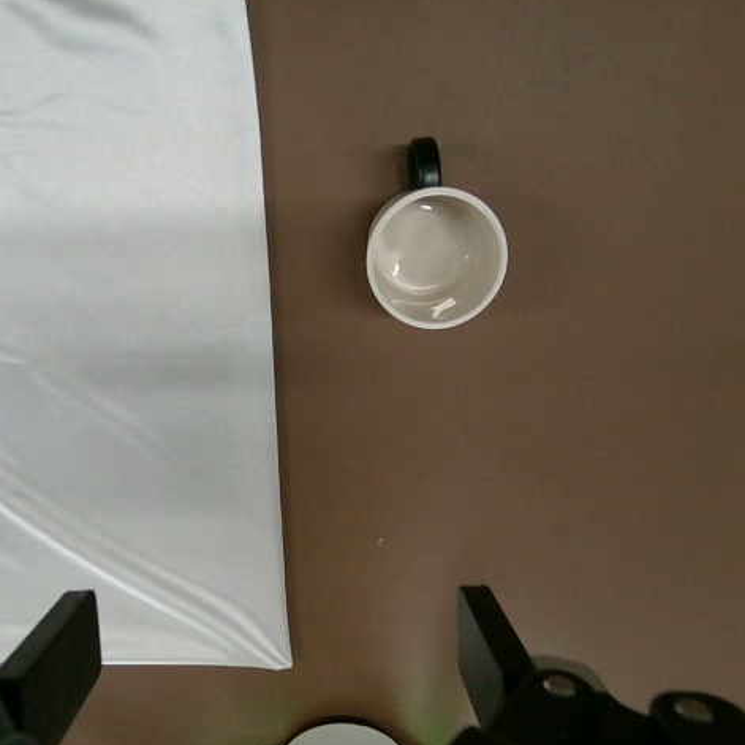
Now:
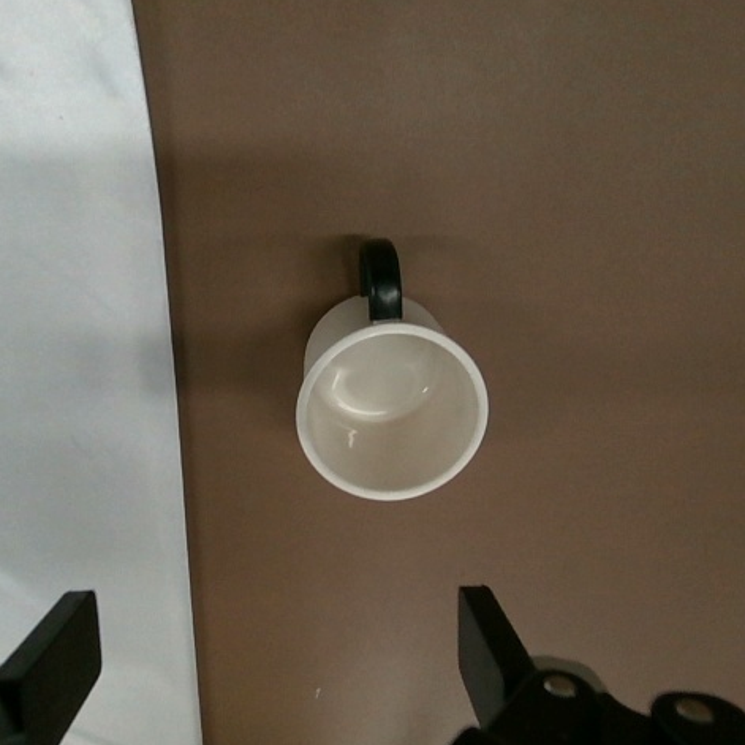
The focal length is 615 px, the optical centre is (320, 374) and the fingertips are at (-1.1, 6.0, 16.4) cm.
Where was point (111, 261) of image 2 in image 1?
[222, 170]
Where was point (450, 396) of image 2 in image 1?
[480, 258]
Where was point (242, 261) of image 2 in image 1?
[321, 169]
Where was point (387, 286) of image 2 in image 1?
[430, 167]
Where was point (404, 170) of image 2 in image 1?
[441, 91]
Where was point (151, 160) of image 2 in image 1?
[253, 91]
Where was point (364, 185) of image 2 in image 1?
[411, 105]
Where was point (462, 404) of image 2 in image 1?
[489, 257]
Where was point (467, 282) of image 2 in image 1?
[492, 177]
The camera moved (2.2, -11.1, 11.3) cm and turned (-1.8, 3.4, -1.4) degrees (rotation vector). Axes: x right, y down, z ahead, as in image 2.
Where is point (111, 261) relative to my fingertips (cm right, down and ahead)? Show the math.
In image 1: (222, 170)
Lens distortion: small
Corrected for the turn = (222, 170) rotated by (1.8, -3.4, 1.4) degrees = (188, 143)
Disparity in y = 143 − 261 = -118 px
Pixels from centre = 143 − 374 = -231 px
Depth = (focal length × move down − pixels from centre × move ahead) / disparity = (615 × (-11.1) − (-231) × 11.3) / (-118) = (-6826.5 − (-2610.3)) / (-118) = -4216.2 / (-118) = 35.7 cm
Right of the camera = (x − centre x) × depth / focal length = (111 − 320) × 35.7 / 615 = -12.1 cm
Down from the camera = (y − centre y) × depth / focal length = (261 − 374) × 35.7 / 615 = -6.6 cm
From the fingertips = (right, down, depth) − fingertips = (-12.1, -6.6, 35.7) − (-1.1, 6.0, 16.4) = (-11.0, -12.6, 19.3) cm
Between the fingers? no
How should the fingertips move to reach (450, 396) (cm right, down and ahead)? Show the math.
In image 1: (480, 258)
Lens distortion: small
Corrected for the turn = (480, 258) rotated by (1.8, -3.4, 1.4) degrees = (445, 243)
Disparity in y = 243 − 396 = -153 px
Pixels from centre = 243 − 374 = -131 px
Depth = (focal length × move down − pixels from centre × move ahead) / disparity = (615 × (-11.1) − (-131) × 11.3) / (-153) = (-6826.5 − (-1480.3)) / (-153) = -5346.2 / (-153) = 34.9 cm
Right of the camera = (x − centre x) × depth / focal length = (450 − 320) × 34.9 / 615 = 7.4 cm
Down from the camera = (y − centre y) × depth / focal length = (396 − 374) × 34.9 / 615 = 1.2 cm
From the fingertips = (right, down, depth) − fingertips = (7.4, 1.2, 34.9) − (-1.1, 6.0, 16.4) = (8.5, -4.8, 18.5) cm
Between the fingers? no
